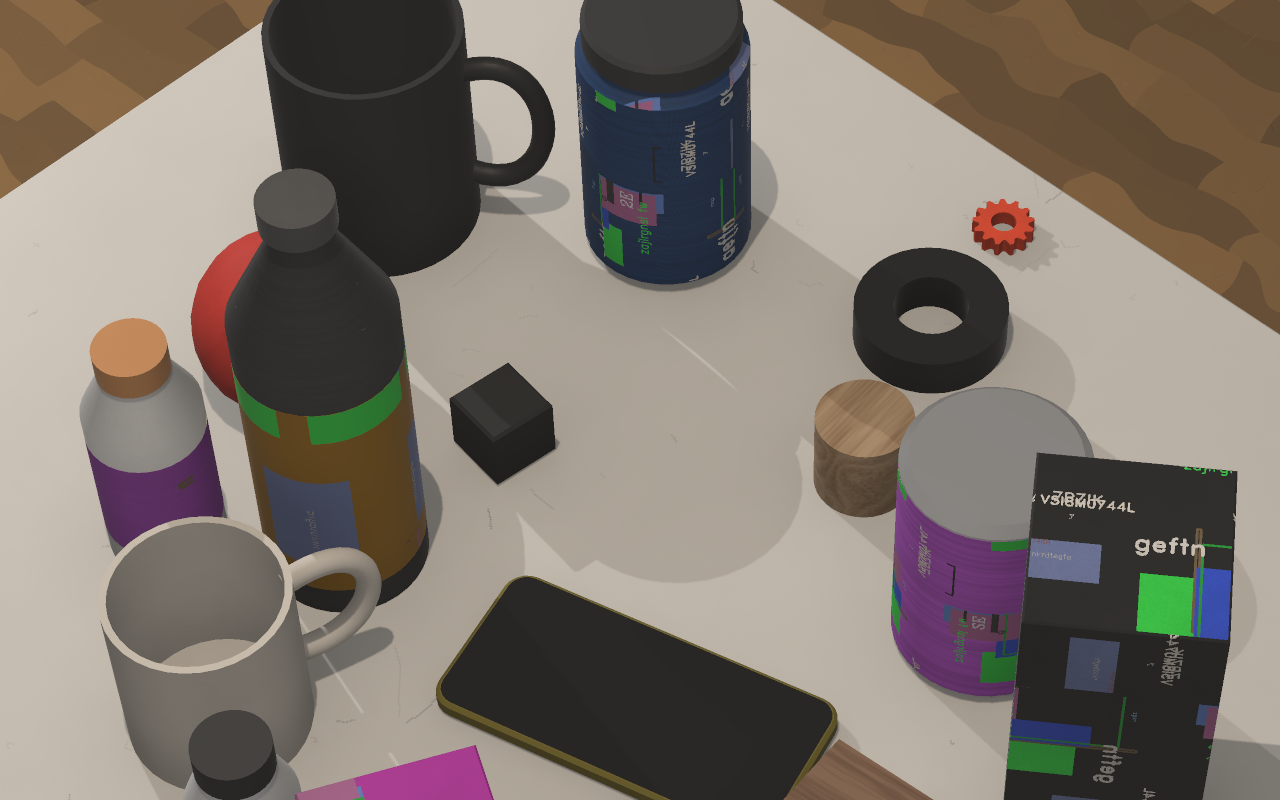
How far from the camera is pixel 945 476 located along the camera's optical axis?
50.90 inches

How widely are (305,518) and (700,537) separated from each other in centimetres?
16.9

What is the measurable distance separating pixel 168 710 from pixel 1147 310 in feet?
1.524

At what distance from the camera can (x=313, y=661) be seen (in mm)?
1382

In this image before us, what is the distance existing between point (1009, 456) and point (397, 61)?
0.375 meters

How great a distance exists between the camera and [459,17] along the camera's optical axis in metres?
1.456

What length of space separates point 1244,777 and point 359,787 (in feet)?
1.146

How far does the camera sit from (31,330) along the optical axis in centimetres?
149.8

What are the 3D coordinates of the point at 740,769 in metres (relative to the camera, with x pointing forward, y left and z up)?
(1.334, -0.039, -0.143)

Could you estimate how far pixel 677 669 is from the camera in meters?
1.364

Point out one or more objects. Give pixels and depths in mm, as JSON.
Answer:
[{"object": "jar", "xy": [664, 135], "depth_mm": 1425}, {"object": "mug", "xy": [396, 135], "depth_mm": 1447}]

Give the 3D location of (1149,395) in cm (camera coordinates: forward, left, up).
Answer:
(145.7, -21.5, 0.2)

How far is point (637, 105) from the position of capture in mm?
1415

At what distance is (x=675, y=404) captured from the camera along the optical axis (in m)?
1.462

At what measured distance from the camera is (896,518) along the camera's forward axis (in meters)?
1.325

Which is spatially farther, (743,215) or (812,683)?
(743,215)

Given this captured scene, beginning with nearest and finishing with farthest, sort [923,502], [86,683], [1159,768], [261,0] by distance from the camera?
[1159,768] → [923,502] → [86,683] → [261,0]

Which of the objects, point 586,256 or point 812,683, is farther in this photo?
point 586,256
